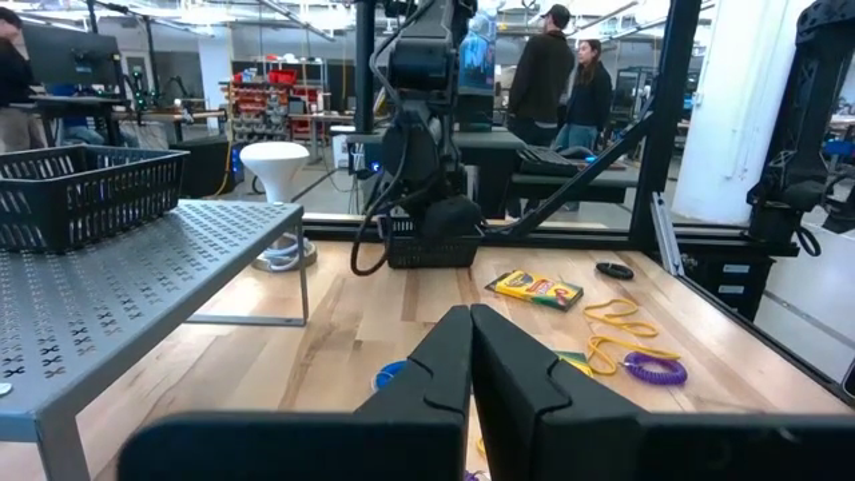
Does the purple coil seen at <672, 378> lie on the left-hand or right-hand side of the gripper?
My answer: right.
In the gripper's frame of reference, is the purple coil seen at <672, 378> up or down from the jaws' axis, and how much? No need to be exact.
The gripper should go 20cm down.
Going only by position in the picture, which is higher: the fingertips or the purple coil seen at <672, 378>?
In the picture, the fingertips appear higher than the purple coil seen at <672, 378>.
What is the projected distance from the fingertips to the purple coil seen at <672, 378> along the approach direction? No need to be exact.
24cm along the approach axis.
